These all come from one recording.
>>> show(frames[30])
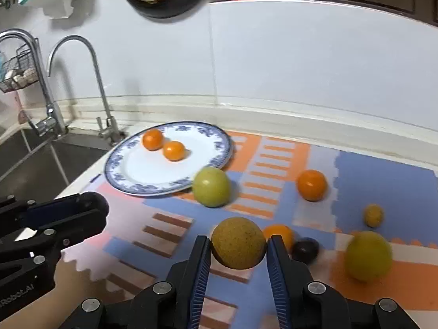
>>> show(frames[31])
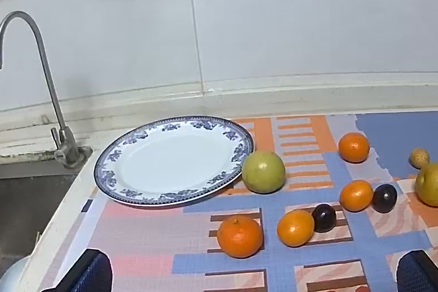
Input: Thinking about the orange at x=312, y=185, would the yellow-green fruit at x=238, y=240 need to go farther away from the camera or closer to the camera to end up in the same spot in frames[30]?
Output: farther
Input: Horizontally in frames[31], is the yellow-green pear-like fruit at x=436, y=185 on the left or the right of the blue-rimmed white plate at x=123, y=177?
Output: right
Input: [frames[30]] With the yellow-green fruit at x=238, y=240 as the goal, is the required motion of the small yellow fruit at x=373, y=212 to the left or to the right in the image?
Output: left
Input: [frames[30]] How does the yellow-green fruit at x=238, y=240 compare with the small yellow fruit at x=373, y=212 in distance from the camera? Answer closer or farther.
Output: closer
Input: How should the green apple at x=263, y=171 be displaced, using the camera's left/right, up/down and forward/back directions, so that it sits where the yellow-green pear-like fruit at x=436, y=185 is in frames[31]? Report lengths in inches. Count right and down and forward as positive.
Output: 7.1, 0.6, -1.9
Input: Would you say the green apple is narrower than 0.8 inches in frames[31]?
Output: No.
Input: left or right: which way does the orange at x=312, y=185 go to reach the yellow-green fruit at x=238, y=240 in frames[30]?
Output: left
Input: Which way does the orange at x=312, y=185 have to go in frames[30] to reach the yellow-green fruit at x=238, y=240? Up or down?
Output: down
